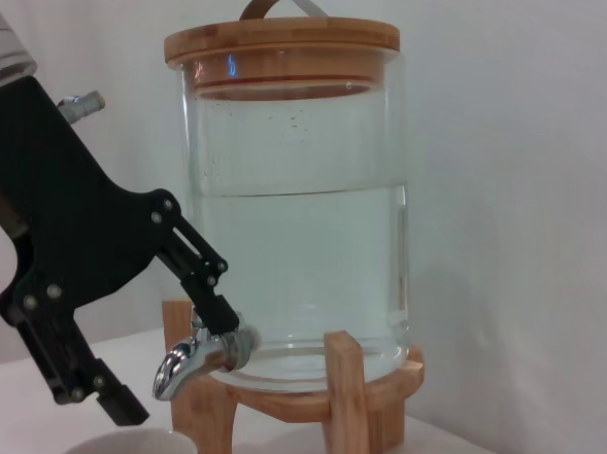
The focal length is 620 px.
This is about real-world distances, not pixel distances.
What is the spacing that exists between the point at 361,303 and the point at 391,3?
0.294 metres

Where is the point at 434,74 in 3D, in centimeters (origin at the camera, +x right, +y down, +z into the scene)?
(11.0, -12.8, 52.8)

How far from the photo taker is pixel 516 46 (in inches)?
18.37

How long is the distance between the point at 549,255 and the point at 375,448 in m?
0.218

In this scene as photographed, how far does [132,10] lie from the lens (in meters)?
0.904

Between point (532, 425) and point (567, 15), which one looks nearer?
point (567, 15)

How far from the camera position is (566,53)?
1.437 feet

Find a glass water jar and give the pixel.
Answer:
(296, 218)

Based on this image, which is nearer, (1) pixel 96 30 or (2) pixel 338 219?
(2) pixel 338 219

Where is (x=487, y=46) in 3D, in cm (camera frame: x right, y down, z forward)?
(14.2, -13.9, 48.5)

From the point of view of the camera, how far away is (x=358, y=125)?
15.09 inches

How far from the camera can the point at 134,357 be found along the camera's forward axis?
818 millimetres

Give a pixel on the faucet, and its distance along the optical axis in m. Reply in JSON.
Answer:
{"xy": [198, 357], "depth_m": 0.382}

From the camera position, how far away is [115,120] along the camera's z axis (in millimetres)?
1000

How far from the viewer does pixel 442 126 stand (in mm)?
528

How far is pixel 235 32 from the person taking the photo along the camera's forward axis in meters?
0.352

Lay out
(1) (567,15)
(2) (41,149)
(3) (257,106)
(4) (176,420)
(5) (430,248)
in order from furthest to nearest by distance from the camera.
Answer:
(5) (430,248) > (4) (176,420) > (1) (567,15) > (3) (257,106) > (2) (41,149)

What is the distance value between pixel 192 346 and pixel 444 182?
0.877 feet

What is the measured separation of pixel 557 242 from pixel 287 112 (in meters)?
0.232
